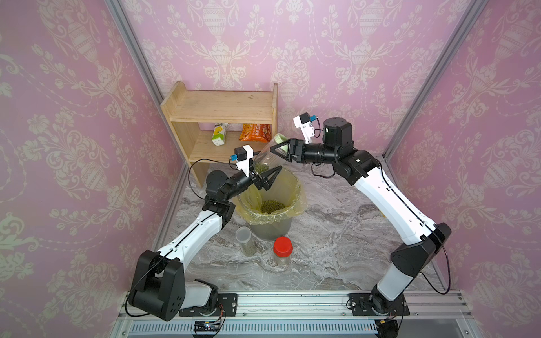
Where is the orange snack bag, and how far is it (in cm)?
(249, 132), 97.2 cm
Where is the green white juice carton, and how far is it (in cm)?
(219, 129), 97.1 cm
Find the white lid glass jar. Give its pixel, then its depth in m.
(243, 234), 0.744 m
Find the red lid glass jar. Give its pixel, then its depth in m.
(283, 246), 0.761 m
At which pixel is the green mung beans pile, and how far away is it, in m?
(267, 206), 0.973 m
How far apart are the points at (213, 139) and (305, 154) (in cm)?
51.8
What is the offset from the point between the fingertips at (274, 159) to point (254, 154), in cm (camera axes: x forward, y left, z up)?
0.5, 6.4, 1.6
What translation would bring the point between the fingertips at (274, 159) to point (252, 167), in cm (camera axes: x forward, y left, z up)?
-3.1, 6.8, -2.8
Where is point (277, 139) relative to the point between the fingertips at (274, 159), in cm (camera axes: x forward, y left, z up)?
-6.6, -1.1, 5.5
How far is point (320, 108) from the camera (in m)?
1.021
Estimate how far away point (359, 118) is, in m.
1.061
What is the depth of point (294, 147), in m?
0.580
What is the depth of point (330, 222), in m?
0.962
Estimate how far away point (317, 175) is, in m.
0.616
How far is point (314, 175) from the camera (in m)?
0.619
